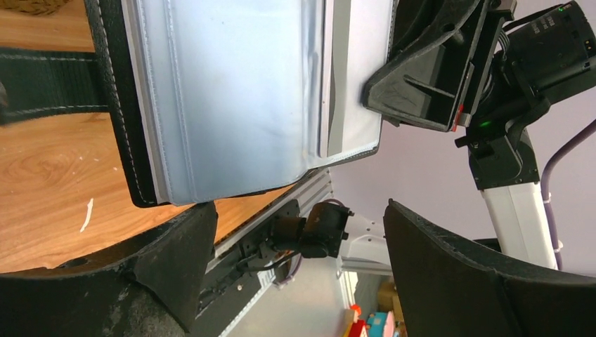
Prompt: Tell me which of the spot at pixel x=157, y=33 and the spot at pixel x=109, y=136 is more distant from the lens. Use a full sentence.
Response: Of the spot at pixel x=157, y=33 and the spot at pixel x=109, y=136, the camera is farther from the spot at pixel x=109, y=136.

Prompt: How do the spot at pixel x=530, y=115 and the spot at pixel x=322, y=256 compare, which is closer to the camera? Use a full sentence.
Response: Comparing the spot at pixel x=530, y=115 and the spot at pixel x=322, y=256, the smaller distance from the camera belongs to the spot at pixel x=530, y=115.

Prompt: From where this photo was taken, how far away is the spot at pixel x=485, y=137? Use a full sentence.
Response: The distance between the camera and the spot at pixel x=485, y=137 comes out to 30.1 cm.

